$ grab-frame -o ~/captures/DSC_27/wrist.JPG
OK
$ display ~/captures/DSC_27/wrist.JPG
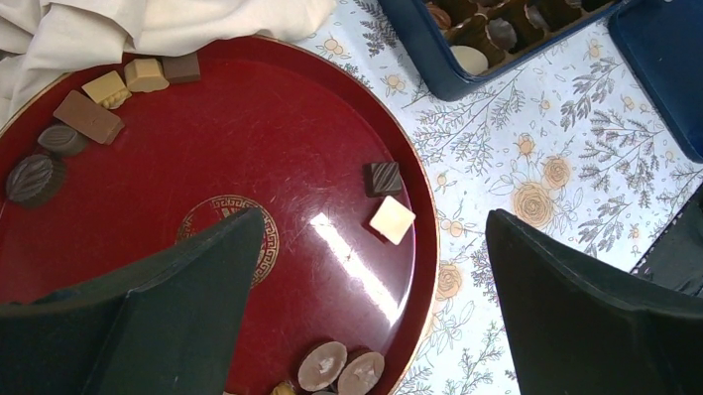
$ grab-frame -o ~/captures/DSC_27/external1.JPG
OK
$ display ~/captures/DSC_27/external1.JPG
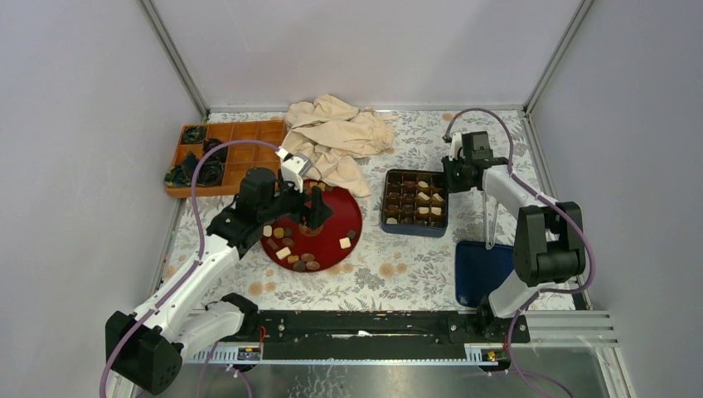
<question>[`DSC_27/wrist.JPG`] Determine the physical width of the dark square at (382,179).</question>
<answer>Roughly 0.03 m.</answer>
